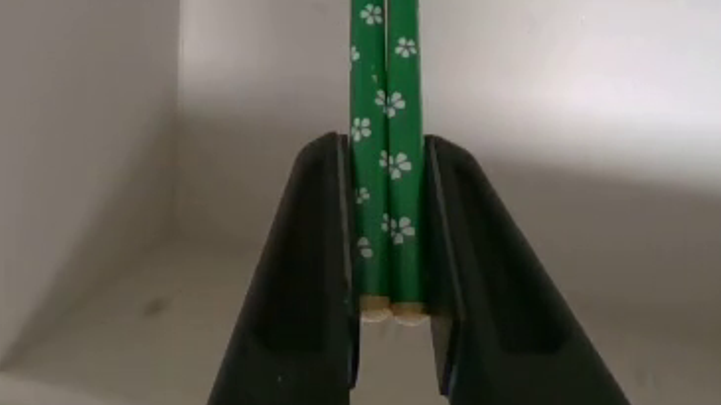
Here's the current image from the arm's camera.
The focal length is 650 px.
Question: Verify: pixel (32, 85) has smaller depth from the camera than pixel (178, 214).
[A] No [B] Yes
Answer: B

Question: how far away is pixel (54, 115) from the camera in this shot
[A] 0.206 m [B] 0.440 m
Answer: A

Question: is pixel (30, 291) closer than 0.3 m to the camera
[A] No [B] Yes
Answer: B

